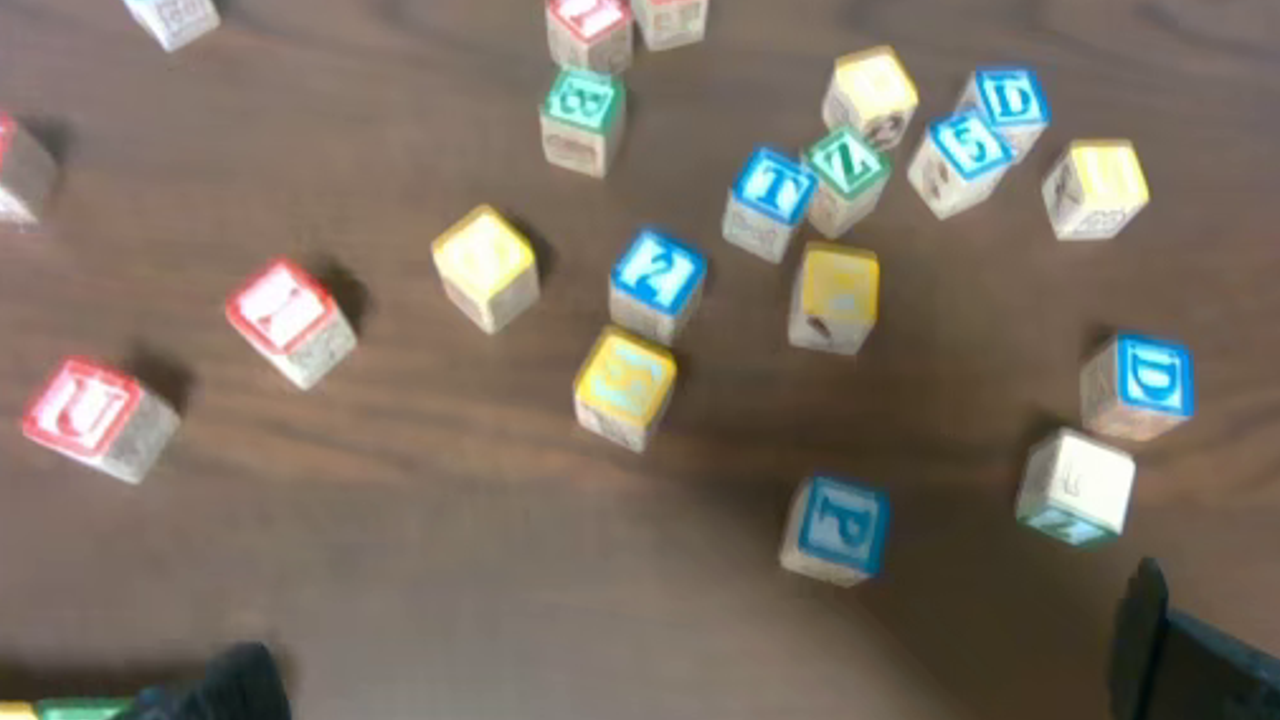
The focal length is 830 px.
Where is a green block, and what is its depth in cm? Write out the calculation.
Location: (586, 92)
Endpoints: (554, 89), (619, 110)
Size in the image = √((619 - 554)² + (110 - 89)²) = 68 px
Actual size ≈ 3.0 cm
Distance from the camera = focal length × actual size / size in the image = 830 × 3.0 / 68 = 36.6 cm
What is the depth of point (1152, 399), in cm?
32.7
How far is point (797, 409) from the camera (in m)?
0.346
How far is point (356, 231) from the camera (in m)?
0.359
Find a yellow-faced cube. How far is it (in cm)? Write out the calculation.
Location: (480, 252)
Endpoints: (453, 225), (521, 311)
Size in the image = √((521 - 453)² + (311 - 225)²) = 110 px
Actual size ≈ 4.3 cm
Distance from the camera = focal length × actual size / size in the image = 830 × 4.3 / 110 = 32.4 cm
